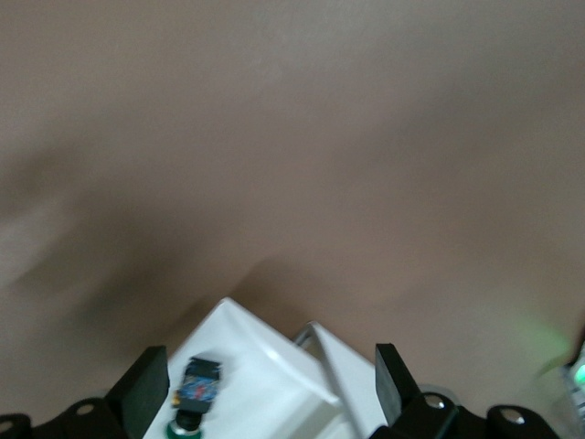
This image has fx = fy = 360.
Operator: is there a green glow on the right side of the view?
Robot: Yes, there's a green glow at the right edge.
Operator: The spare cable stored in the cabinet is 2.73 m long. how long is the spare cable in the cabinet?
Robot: 2.73 m
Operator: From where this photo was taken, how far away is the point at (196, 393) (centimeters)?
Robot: 36.6 centimetres
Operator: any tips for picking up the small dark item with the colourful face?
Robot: Grip it gently by its sides and keep the jaws off the colourful face.
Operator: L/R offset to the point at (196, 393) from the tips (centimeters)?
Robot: Left: 8.9 centimetres
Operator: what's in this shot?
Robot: A blurry brownish surface with a white box-like object at the bottom, a small dark item with a colourful face against it, black gripper fingers on both sides and a green light at the right.
